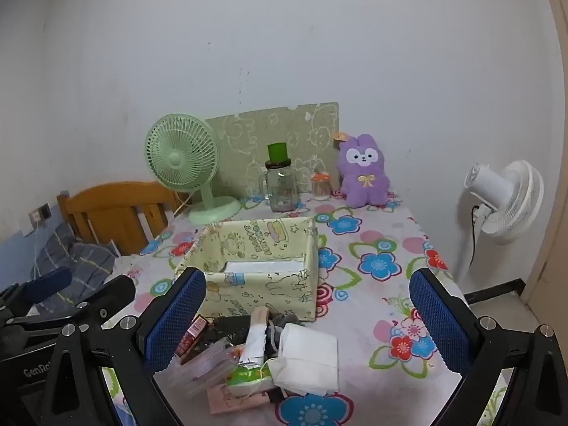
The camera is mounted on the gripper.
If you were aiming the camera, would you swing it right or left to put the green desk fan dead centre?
Left.
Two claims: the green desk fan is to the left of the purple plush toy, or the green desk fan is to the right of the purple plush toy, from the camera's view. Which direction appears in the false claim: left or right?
Right.
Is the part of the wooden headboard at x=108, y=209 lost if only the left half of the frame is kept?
No.
